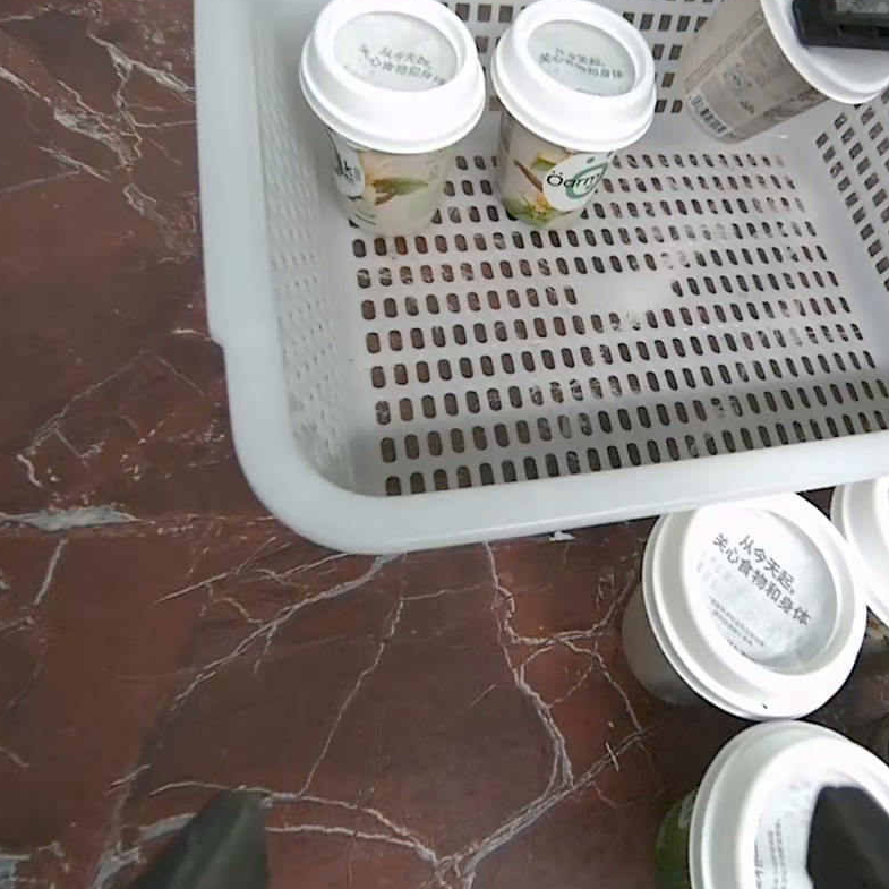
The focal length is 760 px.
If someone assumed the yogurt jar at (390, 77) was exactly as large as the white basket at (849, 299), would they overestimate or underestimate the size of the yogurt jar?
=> overestimate
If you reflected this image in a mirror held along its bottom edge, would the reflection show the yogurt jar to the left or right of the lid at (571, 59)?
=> left
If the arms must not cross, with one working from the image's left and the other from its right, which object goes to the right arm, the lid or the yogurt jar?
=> the lid
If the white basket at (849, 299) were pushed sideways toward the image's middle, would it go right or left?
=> left
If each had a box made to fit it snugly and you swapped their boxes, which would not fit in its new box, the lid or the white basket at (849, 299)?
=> the white basket
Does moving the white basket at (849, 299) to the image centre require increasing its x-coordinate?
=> no
